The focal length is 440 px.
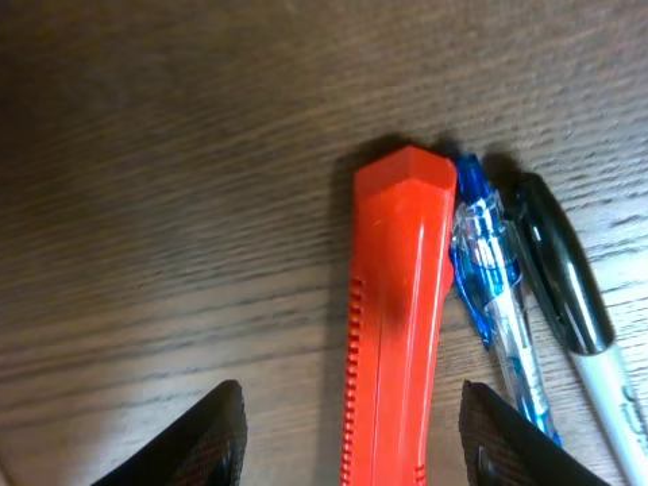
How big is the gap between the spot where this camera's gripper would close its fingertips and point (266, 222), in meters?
0.052

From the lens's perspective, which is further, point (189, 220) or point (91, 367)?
point (91, 367)

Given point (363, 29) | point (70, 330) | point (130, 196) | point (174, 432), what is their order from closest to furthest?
point (174, 432) < point (363, 29) < point (130, 196) < point (70, 330)

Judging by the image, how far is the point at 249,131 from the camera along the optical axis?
0.110 m

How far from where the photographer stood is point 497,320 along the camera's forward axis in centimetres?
11.2

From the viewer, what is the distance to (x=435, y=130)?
0.342 ft

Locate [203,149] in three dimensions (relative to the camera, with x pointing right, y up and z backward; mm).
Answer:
(-30, 24, -113)

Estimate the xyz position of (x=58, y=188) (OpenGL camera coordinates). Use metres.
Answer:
(-0.071, 0.015, -0.123)

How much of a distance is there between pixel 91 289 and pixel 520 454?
0.405 ft

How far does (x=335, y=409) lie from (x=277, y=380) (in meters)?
0.021

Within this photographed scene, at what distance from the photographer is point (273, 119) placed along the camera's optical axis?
108 mm

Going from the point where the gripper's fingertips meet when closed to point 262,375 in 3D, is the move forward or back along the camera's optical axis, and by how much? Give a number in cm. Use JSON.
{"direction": "forward", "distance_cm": 4.6}

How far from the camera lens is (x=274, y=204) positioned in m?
0.117

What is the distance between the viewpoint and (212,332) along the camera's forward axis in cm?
13.6

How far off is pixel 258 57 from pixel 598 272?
0.103 metres

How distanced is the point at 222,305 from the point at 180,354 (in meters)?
0.024

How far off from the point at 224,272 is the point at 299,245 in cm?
2.4

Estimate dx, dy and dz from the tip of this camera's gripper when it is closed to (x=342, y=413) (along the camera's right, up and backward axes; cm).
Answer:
(-0.1, -2.1, -4.8)

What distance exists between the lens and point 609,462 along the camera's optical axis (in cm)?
13.8

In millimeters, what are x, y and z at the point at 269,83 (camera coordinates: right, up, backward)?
(-13, 38, -105)

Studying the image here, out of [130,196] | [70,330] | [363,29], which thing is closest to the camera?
[363,29]

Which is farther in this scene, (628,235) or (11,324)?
(11,324)

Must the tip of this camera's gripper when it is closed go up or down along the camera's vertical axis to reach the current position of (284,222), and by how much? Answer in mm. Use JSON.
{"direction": "up", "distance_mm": 40}

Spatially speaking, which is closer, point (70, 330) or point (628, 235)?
point (628, 235)

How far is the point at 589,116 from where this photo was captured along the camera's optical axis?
0.098 meters

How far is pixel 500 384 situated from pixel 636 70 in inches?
3.63

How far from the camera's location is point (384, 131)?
10.6cm
